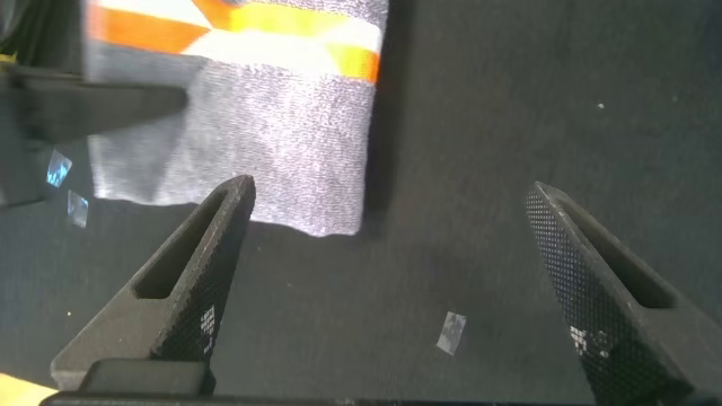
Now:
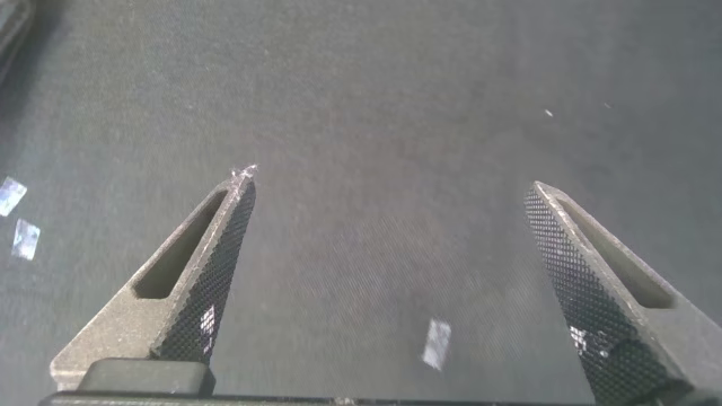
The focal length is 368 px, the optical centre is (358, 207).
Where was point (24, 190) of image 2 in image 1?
[69, 163]
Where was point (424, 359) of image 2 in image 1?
[439, 345]
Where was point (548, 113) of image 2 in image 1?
[600, 105]
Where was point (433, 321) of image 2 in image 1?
[449, 313]
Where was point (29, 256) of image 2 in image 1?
[83, 224]
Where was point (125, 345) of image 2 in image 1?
on the gripper
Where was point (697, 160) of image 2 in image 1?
out of view
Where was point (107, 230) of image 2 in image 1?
[146, 207]
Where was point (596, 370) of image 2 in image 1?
on the gripper
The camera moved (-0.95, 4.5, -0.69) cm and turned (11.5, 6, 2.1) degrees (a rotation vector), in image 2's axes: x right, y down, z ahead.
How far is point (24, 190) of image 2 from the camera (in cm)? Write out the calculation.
Same point in image 1: (69, 163)
Lens distortion: small
With the camera's turn undone = (69, 163) rotated by (-11.5, -6, -2.1) degrees = (1, 249)
Disparity in y = 249 - 190 = 59 px
Pixels from centre = 249 - 207 = 42 px
Depth = (focal length × move down - pixels from centre × move ahead) / disparity = (368 × 4.5 - 42 × (-0.69)) / 59 = (1656 - (-28.98)) / 59 = 1684.98 / 59 = 28.6 cm
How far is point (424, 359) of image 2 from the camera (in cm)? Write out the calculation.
Same point in image 1: (439, 345)
Lens distortion: small
With the camera's turn undone = (439, 345) rotated by (-11.5, -6, -2.1) degrees = (412, 431)
Disparity in y = 431 - 359 = 72 px
Pixels from centre = 431 - 207 = 224 px
Depth = (focal length × move down - pixels from centre × move ahead) / disparity = (368 × 4.5 - 224 × (-0.69)) / 72 = (1656 - (-154.56)) / 72 = 1810.56 / 72 = 25.1 cm
